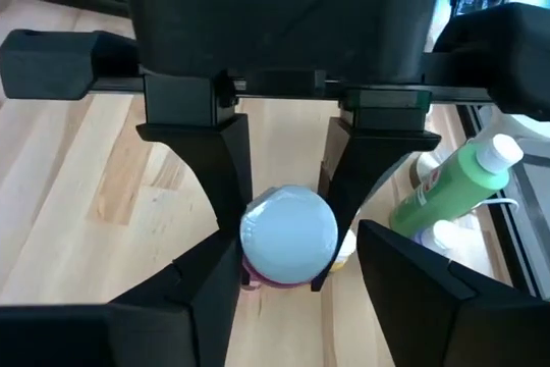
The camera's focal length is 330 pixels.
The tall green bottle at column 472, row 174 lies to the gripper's right.
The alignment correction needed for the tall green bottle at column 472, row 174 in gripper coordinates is 16.1 centimeters right and 4.1 centimeters down.
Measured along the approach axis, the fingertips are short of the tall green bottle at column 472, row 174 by 17.6 centimeters.
